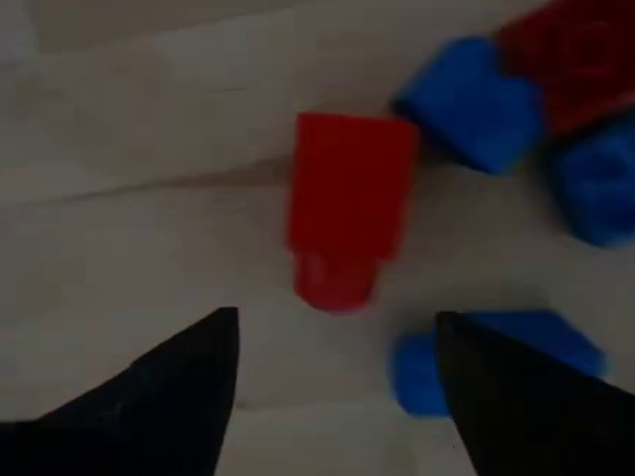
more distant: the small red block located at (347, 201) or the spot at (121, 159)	the spot at (121, 159)
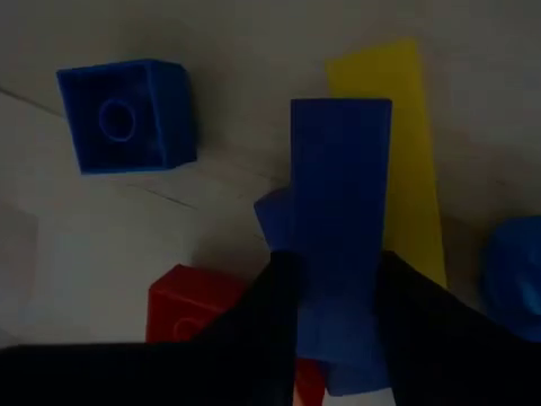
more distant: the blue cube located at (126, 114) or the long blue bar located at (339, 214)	the blue cube
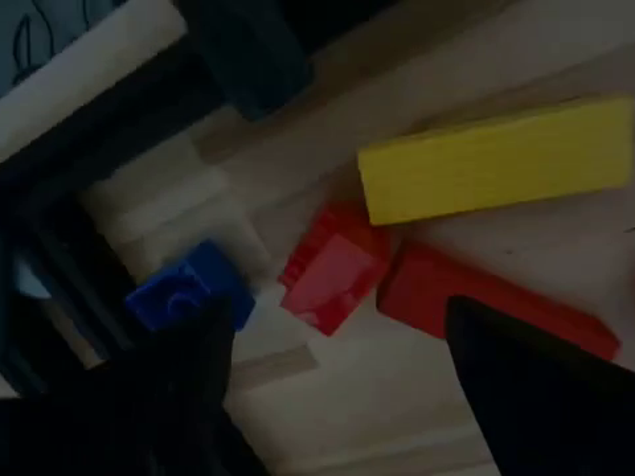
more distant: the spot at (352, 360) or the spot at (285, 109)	the spot at (352, 360)
